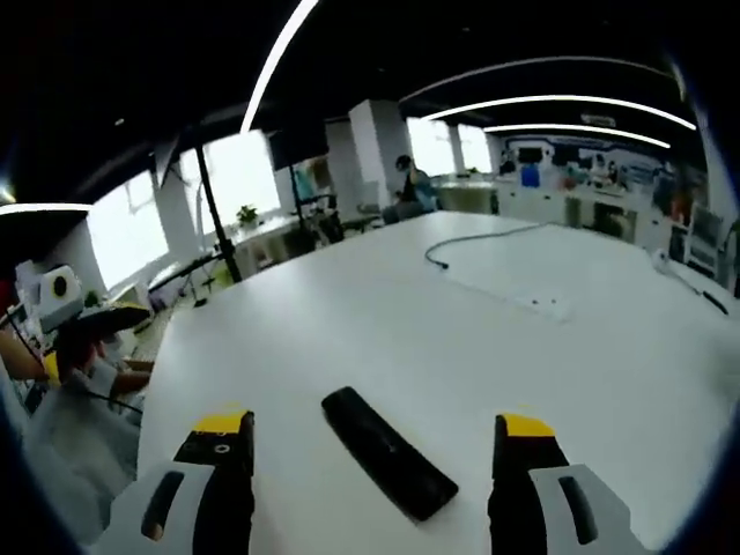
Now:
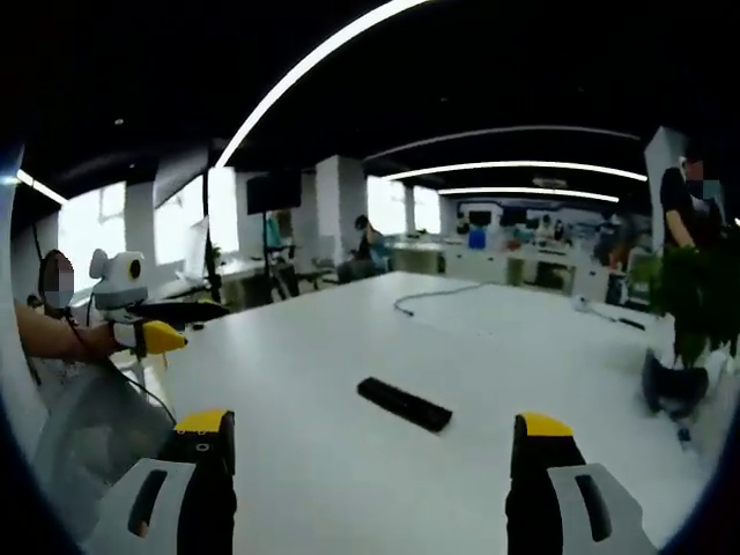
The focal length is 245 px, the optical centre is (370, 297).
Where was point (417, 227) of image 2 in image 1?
[467, 166]
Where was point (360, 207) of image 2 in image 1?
[402, 149]
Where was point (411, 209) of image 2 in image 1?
[458, 148]
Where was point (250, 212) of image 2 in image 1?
[277, 168]
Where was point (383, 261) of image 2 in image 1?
[431, 202]
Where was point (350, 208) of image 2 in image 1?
[391, 152]
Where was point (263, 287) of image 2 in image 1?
[304, 240]
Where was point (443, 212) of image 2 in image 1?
[492, 150]
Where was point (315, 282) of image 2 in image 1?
[362, 229]
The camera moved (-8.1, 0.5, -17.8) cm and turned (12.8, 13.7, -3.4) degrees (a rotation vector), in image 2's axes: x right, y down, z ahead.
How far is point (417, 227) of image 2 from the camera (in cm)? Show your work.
Same point in image 1: (467, 166)
Lens distortion: too large to triangulate
Estimated depth ≈ 566.3 cm
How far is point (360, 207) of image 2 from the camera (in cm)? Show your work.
Same point in image 1: (402, 149)
Lens distortion: too large to triangulate
Estimated depth ≈ 406.7 cm
